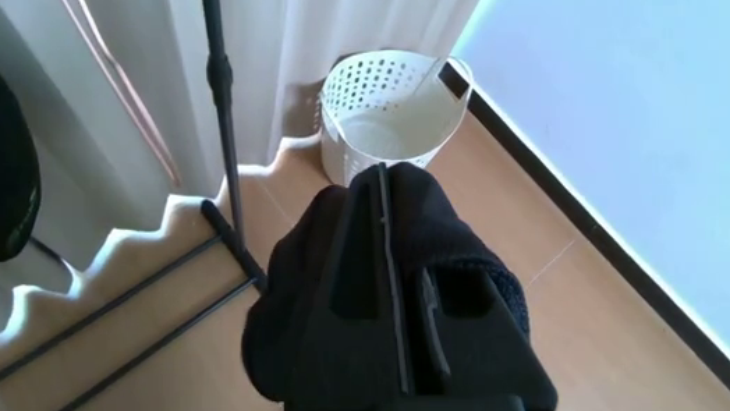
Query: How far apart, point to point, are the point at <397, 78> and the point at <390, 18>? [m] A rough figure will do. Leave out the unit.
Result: 0.2
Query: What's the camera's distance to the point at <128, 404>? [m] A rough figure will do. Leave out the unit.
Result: 1.1
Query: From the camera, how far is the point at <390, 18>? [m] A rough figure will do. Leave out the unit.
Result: 1.2
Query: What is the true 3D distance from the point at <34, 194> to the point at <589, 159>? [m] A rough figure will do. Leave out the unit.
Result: 1.4
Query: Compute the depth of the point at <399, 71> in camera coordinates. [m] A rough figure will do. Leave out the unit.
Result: 1.4
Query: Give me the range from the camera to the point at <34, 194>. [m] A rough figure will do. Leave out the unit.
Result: 0.6
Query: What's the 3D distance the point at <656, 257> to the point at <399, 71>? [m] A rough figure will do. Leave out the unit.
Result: 1.0
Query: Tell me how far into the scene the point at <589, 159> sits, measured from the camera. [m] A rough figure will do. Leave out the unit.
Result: 1.4
